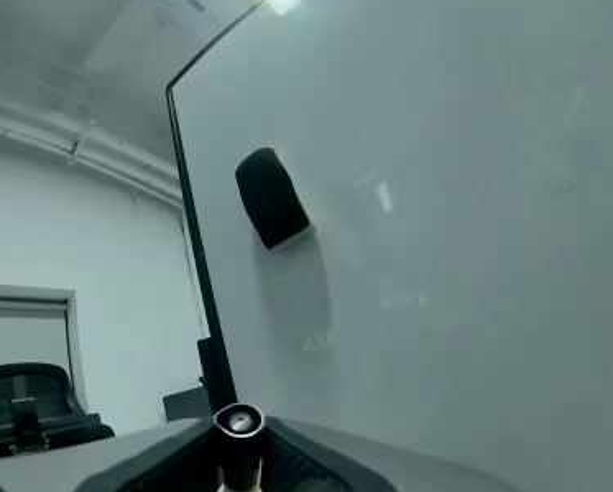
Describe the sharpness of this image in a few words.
Somewhat soft and slightly blurry

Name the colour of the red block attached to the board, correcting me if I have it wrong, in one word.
Black

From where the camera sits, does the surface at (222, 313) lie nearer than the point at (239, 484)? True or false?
False.

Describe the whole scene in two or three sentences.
A large, glossy whiteboard with a dark frame fills most of the view, with a dark block that looks like an eraser stuck to its surface. To the left are a pale wall, a ceiling with pipes or beams, and the back of a black chair. Part of the gripper shows along the bottom edge.

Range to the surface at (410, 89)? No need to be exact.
About 252 mm.

